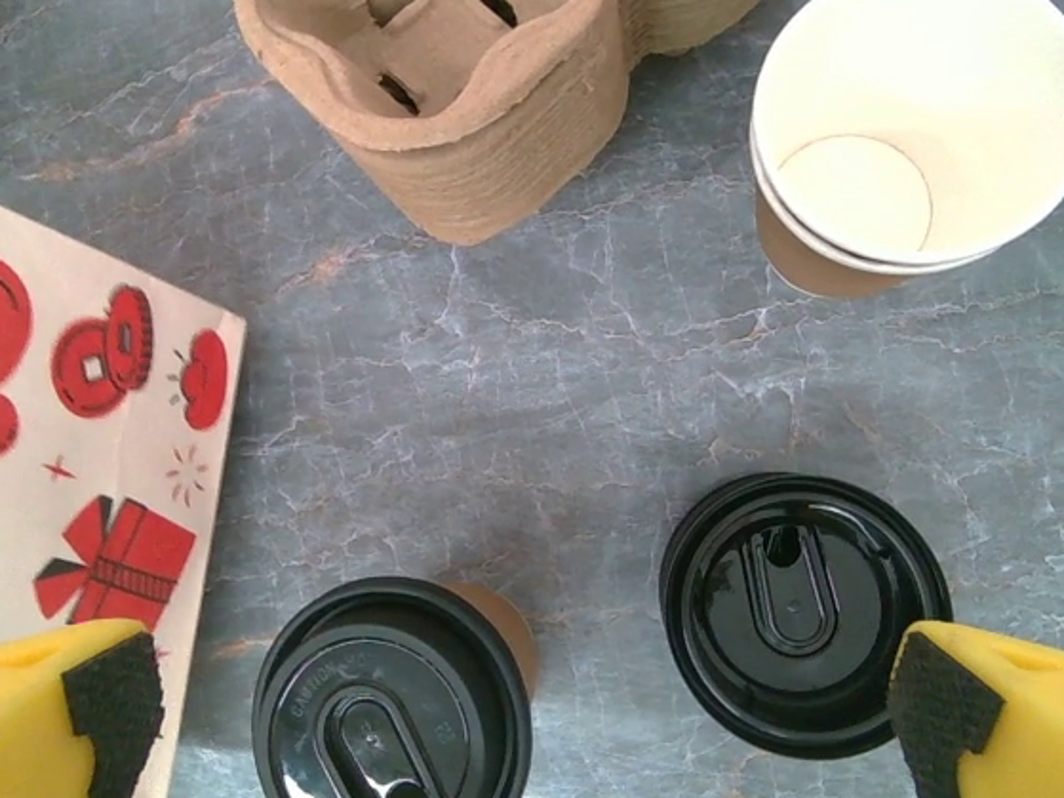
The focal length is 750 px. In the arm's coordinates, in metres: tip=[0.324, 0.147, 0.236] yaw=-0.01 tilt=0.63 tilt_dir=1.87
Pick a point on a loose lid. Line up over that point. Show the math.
Loose lid: at (800, 602)
Spot straight below the gripper: (637, 536)
Error right in the image ≈ 0.058 m
Error up in the image ≈ -0.018 m
Image right, in the arm's axes = (cos(yaw), sin(yaw)) = (cos(-0.01), sin(-0.01)) = (1.000, -0.010)
Image up, in the arm's axes = (-sin(yaw), cos(yaw)) = (0.010, 1.000)
Move = error right × image right + error up × image up = 0.058 × (1.000, -0.010) + (-0.018) × (0.010, 1.000) = (0.058, -0.019) m
New position = tip + move = (0.324, 0.147) + (0.058, -0.019) = (0.382, 0.128) m
Length of the move = √(0.058² + (-0.019)²) = 0.061 m
Lined up before moving (within 0.02 m)? 0.061 ≥ 0.02, so no
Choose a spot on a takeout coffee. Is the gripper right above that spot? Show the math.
Takeout coffee: at (391, 720)
Spot straight below the gripper: (637, 536)
Error right in the image ≈ -0.066 m
Error up in the image ≈ -0.047 m
Image right, in the arm's axes = (cos(yaw), sin(yaw)) = (cos(-0.01), sin(-0.01)) = (1.000, -0.010)
Image up, in the arm's axes = (-sin(yaw), cos(yaw)) = (0.010, 1.000)
Move = error right × image right + error up × image up = -0.066 × (1.000, -0.010) + (-0.047) × (0.010, 1.000) = (-0.066, -0.046) m
New position = tip + move = (0.324, 0.147) + (-0.066, -0.046) = (0.258, 0.101) m
Length of the move = √((-0.066)² + (-0.046)²) = 0.080 m
Lined up (within 0.02 m)? 0.080 ≥ 0.02, so no
